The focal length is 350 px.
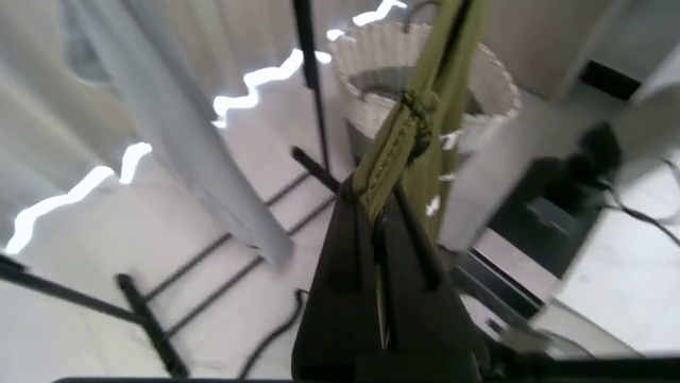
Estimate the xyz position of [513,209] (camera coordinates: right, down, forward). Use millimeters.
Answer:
(306, 27, 603)

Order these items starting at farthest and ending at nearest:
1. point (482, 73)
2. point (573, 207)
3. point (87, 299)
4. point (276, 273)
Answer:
point (276, 273) > point (482, 73) > point (87, 299) > point (573, 207)

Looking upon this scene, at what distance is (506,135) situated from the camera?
1.323 metres

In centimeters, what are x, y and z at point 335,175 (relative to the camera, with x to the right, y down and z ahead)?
(-1.2, -6.7, 125.8)

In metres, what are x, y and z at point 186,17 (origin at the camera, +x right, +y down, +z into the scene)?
(-0.512, -0.592, 1.153)

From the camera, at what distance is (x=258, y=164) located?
1.312 m

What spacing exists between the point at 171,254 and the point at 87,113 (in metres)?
0.560

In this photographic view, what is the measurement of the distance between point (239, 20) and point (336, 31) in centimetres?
52.4

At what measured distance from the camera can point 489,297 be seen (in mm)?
535

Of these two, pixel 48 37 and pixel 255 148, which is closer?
pixel 48 37

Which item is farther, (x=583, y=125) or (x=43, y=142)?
(x=583, y=125)

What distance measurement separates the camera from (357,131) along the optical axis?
94.2 centimetres

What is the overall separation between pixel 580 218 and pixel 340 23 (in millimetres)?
1430

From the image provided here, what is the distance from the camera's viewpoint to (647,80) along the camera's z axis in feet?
4.345

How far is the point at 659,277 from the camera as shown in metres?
1.030

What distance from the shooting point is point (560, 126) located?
1.342 meters

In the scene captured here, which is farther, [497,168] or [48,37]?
[497,168]

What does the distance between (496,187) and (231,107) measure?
1.098 metres

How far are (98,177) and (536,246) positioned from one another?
1432 millimetres

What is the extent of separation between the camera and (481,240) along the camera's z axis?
0.577 metres

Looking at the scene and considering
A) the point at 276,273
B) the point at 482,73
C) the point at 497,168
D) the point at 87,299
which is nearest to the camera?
the point at 87,299

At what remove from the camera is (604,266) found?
1.046 m

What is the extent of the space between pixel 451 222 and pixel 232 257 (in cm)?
72.2
